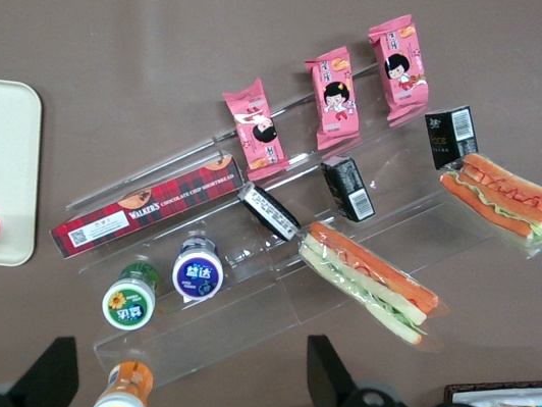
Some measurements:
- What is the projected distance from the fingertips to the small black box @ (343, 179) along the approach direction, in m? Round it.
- Close to 0.29m.
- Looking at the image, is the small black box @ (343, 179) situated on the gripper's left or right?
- I'd say right.
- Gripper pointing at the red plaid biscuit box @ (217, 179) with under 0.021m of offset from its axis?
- no
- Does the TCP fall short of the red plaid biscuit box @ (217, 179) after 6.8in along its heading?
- yes
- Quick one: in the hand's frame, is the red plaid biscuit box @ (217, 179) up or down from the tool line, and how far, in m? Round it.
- The gripper should go 0.04m up.
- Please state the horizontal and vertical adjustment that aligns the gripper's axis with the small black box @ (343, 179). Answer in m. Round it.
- Move the gripper 0.15m right and 0.04m up.
